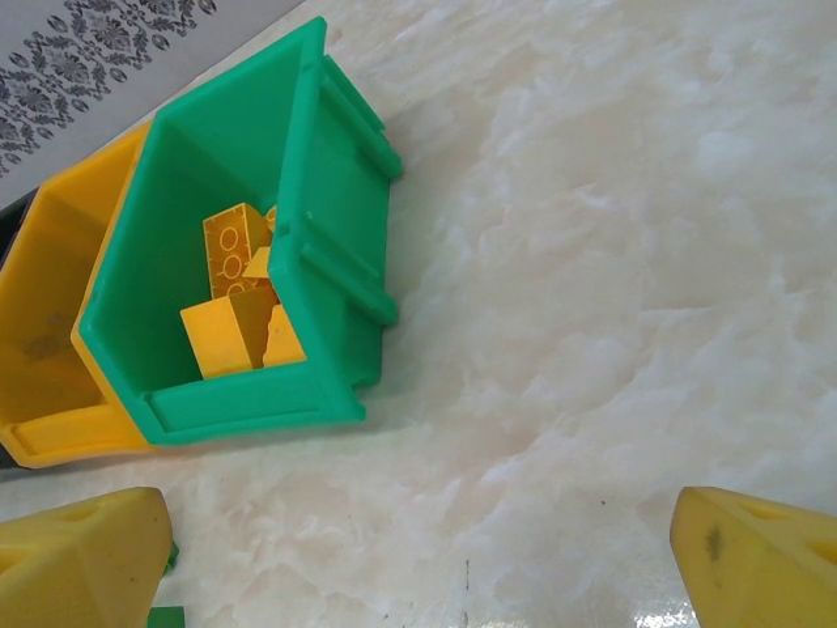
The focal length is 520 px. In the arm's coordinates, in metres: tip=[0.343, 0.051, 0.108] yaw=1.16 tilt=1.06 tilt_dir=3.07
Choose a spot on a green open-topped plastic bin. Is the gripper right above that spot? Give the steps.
Green open-topped plastic bin: pixel (311, 147)
Where the gripper would land: (573, 554)
Offset right in the image ≈ -0.061 m
Offset up in the image ≈ 0.147 m
Image right, in the arm's axes = (cos(yaw), sin(yaw)) = (cos(1.16), sin(1.16)) = (0.399, 0.917)
Image up, in the arm's axes = (-sin(yaw), cos(yaw)) = (-0.917, 0.399)
Move = offset right · image right + offset up · image up = -0.061 · (0.399, 0.917) + 0.147 · (-0.917, 0.399) = (-0.159, 0.003) m
Target = tip + move = (0.343, 0.051) + (-0.159, 0.003) = (0.184, 0.054) m
Distance to move = √((-0.159)² + 0.003²) = 0.159 m
Lined up (within 0.02 m)? 0.159 ≥ 0.02, so no
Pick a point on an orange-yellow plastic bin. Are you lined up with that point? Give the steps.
Orange-yellow plastic bin: pixel (62, 415)
Where the gripper would land: (573, 554)
Offset right in the image ≈ -0.246 m
Offset up in the image ≈ 0.074 m
Image right, in the arm's axes = (cos(yaw), sin(yaw)) = (cos(1.16), sin(1.16)) = (0.399, 0.917)
Image up, in the arm's axes = (-sin(yaw), cos(yaw)) = (-0.917, 0.399)
Move = offset right · image right + offset up · image up = -0.246 · (0.399, 0.917) + 0.074 · (-0.917, 0.399) = (-0.166, -0.196) m
Target = tip + move = (0.343, 0.051) + (-0.166, -0.196) = (0.177, -0.145) m
Distance to move = √((-0.166)² + (-0.196)²) = 0.257 m
Lined up (within 0.02 m)? 0.257 ≥ 0.02, so no
